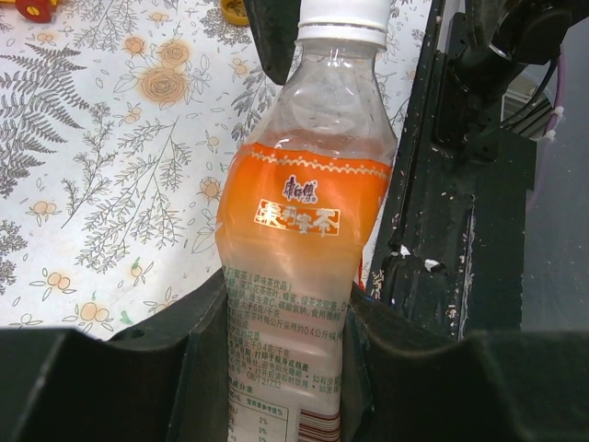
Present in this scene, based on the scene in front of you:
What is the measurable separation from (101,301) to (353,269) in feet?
0.78

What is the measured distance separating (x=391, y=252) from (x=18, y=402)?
0.32 meters

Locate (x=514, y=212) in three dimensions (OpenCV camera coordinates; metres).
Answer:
(0.225, -0.012, 0.353)

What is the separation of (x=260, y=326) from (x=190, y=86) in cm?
30.8

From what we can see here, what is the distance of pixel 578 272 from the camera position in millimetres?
342

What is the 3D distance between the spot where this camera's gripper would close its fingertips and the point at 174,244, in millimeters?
167

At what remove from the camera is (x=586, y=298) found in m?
0.33

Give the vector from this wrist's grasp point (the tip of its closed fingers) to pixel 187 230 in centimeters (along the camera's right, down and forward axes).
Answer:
(-8.1, -1.3, 14.6)

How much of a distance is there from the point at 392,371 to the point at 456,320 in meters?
0.29

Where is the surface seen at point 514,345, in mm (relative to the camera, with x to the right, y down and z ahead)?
(21, 11, 33)

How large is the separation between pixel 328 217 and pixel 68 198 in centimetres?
27.2

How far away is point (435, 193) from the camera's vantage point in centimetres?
35.1

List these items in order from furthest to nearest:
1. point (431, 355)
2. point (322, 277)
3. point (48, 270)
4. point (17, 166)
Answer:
point (17, 166), point (48, 270), point (322, 277), point (431, 355)

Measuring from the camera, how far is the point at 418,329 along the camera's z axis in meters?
0.08

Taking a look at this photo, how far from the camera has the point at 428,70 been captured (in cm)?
40.6

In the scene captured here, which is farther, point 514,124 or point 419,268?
point 514,124

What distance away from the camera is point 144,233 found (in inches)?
11.39

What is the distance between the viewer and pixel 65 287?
266 mm

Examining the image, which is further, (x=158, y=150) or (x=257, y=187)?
(x=158, y=150)

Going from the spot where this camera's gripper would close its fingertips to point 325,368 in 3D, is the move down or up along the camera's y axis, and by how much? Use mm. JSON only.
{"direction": "down", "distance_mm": 20}

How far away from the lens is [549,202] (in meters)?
0.37

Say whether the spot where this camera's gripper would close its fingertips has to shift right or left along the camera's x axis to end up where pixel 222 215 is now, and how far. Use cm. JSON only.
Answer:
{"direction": "left", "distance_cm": 1.7}

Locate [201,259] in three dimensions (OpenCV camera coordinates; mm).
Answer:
(-69, 28, 289)

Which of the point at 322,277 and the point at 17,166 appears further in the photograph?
the point at 17,166

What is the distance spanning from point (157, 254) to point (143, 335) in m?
0.23

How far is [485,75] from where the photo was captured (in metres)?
0.36

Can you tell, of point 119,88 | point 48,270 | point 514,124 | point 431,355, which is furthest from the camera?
point 514,124
